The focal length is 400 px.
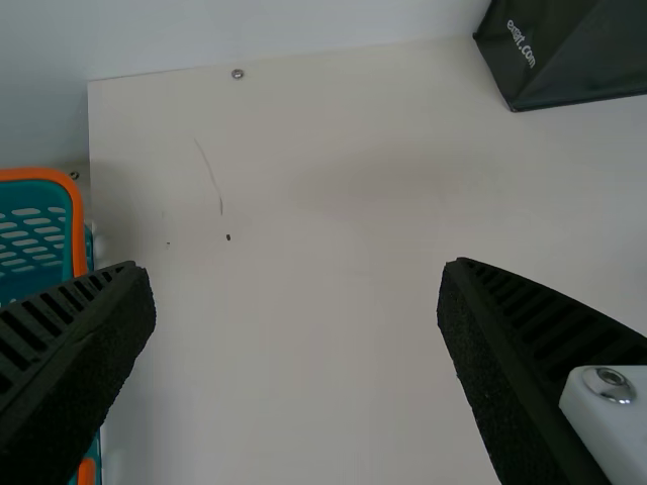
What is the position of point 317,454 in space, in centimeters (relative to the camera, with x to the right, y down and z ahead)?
(-0.5, 18.2, 32.7)

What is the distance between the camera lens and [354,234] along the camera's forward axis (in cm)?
40.2

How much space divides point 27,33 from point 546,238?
56.3 cm

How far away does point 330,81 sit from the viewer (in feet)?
1.549

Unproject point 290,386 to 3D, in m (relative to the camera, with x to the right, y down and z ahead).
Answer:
(-0.029, 0.132, 0.345)

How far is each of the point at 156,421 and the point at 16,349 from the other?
29.4 cm

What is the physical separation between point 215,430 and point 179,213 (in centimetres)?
20.6

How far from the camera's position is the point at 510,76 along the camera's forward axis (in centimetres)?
46.5

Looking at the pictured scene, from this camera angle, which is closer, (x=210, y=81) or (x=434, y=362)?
(x=434, y=362)

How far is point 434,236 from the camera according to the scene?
0.407m

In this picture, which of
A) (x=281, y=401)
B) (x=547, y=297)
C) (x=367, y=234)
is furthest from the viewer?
(x=367, y=234)

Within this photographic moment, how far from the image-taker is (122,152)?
418mm

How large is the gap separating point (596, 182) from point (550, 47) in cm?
15.9

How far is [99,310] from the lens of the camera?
9.1 cm

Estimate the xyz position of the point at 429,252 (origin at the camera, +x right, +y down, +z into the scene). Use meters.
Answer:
(0.107, 0.016, 0.401)

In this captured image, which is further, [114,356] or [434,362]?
[434,362]

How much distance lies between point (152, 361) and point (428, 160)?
13.58 inches

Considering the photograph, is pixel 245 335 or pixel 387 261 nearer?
pixel 245 335

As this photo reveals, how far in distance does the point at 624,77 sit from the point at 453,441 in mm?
459

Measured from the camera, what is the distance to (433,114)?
46.5cm

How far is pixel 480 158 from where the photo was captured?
0.447 m

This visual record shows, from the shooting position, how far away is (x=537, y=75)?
43.0 centimetres

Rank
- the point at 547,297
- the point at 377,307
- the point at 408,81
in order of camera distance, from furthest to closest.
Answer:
the point at 408,81 → the point at 377,307 → the point at 547,297
